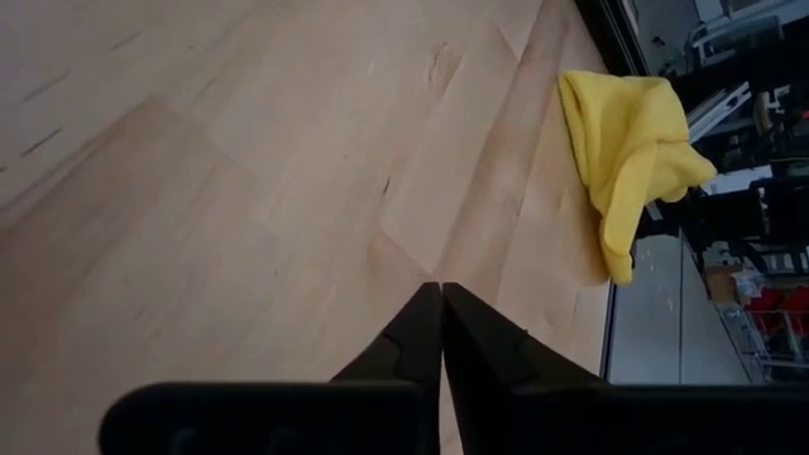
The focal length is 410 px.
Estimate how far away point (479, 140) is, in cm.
24.7
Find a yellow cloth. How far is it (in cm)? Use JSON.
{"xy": [638, 163], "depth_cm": 32.5}
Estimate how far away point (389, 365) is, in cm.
6.2
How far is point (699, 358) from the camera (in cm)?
335.8
